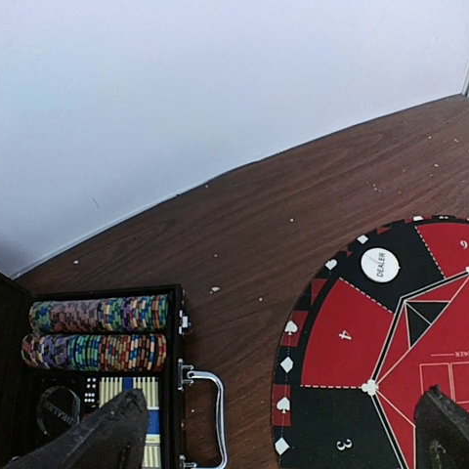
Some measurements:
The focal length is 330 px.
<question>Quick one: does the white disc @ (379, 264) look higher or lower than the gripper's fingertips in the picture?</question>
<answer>higher</answer>
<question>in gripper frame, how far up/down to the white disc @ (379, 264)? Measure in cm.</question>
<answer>down by 9.7 cm</answer>
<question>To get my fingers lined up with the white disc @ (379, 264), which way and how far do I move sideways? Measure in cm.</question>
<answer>right by 11.7 cm</answer>
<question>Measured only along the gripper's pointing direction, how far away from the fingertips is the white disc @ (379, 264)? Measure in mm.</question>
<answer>278 mm</answer>
